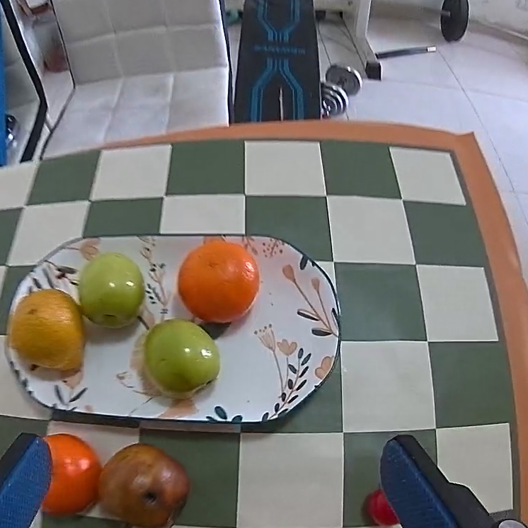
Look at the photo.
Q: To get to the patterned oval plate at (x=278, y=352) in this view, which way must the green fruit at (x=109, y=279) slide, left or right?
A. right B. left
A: A. right
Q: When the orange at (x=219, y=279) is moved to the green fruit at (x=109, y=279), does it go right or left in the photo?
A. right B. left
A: B. left
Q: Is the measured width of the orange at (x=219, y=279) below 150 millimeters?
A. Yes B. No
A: A. Yes
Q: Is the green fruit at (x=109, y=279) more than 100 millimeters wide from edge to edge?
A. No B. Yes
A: A. No
